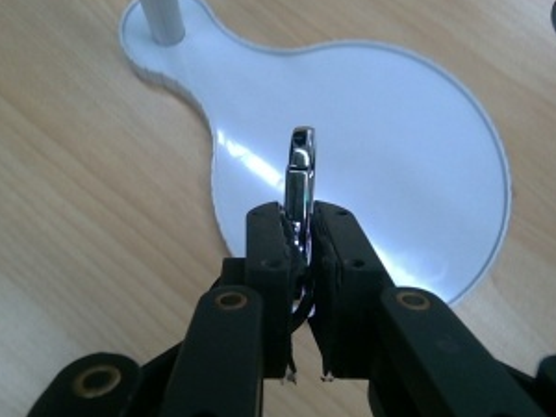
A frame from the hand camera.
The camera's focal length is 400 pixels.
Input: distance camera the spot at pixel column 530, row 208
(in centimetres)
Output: Roughly 24.4 centimetres from the viewpoint.
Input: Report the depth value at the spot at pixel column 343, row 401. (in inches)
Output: Estimated at 8.5 inches.
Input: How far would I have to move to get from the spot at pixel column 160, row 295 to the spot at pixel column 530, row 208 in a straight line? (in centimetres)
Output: Just about 22.2 centimetres.
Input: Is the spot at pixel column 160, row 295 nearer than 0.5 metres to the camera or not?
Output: Yes.
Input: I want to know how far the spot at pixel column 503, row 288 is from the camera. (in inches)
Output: About 9.2 inches.
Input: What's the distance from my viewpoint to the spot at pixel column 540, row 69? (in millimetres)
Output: Roughly 264 millimetres from the viewpoint.
